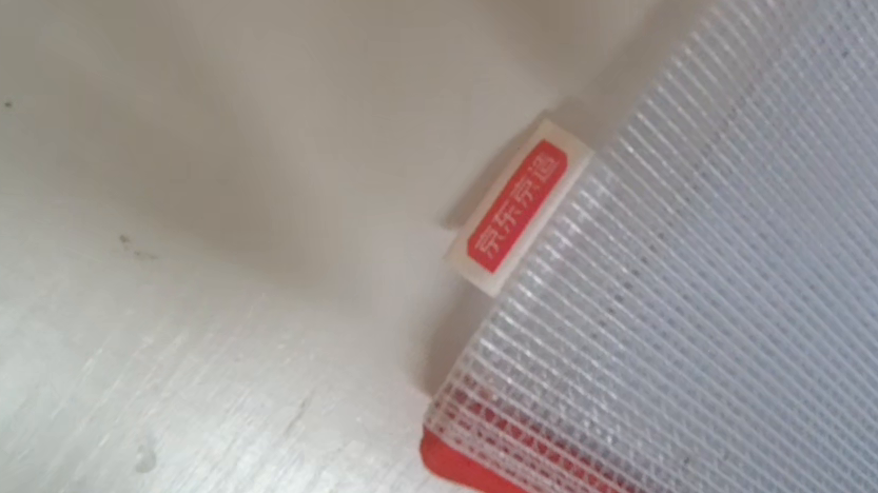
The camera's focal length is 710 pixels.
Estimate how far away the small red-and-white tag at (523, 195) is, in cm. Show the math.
Real size: about 3.1 cm
Edge pixels: (467, 278), (566, 133)
Size in pixels = sqrt((566 - 467)^2 + (278 - 133)^2) = 176 px
Depth = focal length * real size / size in pixels = 710 * 3.1 / 176 = 12.5 cm
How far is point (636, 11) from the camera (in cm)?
12.8
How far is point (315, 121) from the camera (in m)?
0.12
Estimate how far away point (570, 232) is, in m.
0.14
